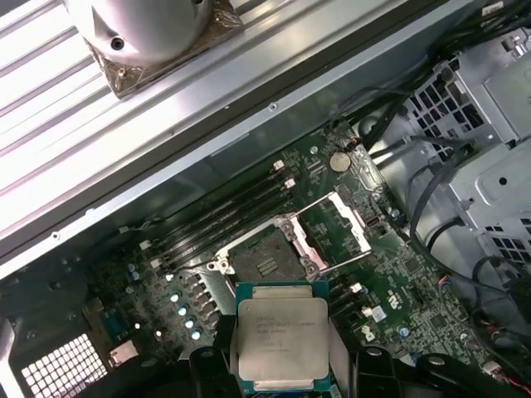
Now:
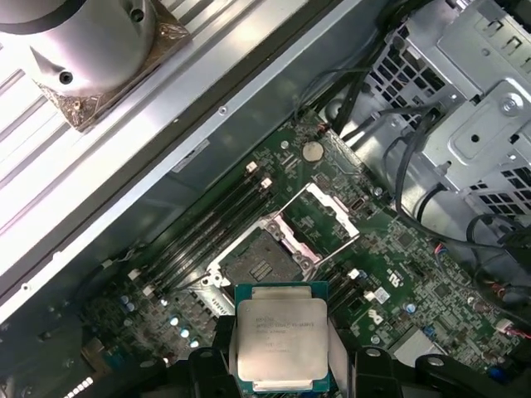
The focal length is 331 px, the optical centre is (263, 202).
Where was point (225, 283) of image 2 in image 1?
[230, 272]
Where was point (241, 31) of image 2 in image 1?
[292, 32]
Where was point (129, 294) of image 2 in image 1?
[136, 263]
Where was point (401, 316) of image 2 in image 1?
[393, 338]
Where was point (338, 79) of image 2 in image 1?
[378, 97]
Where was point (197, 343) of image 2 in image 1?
[191, 323]
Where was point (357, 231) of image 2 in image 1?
[369, 247]
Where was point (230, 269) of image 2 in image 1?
[237, 259]
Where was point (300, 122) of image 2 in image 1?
[333, 131]
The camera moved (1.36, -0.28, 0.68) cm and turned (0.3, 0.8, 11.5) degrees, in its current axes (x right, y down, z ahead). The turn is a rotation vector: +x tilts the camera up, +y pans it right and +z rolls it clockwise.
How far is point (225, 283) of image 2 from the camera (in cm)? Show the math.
In image 1: (230, 272)
Lens distortion: small
With the camera's turn undone = (230, 272) rotated by (-0.3, -0.8, -11.5) degrees = (240, 280)
Parallax in x = 240 − 225 = 15 px
Pixels from centre = 240 − 263 = -23 px
Depth = (focal length × move right − pixels from centre × move ahead) ÷ parallax = (331 × 1.36 − (-23) × 0.68) ÷ 15 = (450.16 − (-15.64)) ÷ 15 = 465.8 ÷ 15 = 31.1 cm
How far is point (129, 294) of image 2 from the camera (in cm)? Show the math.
In image 1: (136, 263)
Lens distortion: small
With the camera's turn undone = (136, 263) rotated by (-0.3, -0.8, -11.5) degrees = (146, 290)
Parallax in x = 146 − 129 = 17 px
Pixels from centre = 146 − 263 = -117 px
Depth = (focal length × move right − pixels from centre × move ahead) ÷ parallax = (331 × 1.36 − (-117) × 0.68) ÷ 17 = (450.16 − (-79.56)) ÷ 17 = 529.72 ÷ 17 = 31.2 cm
